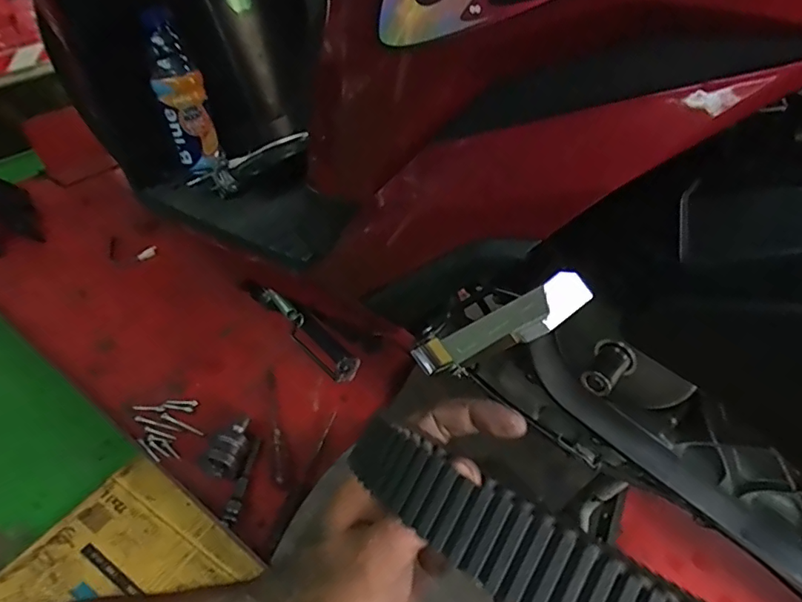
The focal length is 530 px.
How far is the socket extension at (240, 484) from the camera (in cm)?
67.3
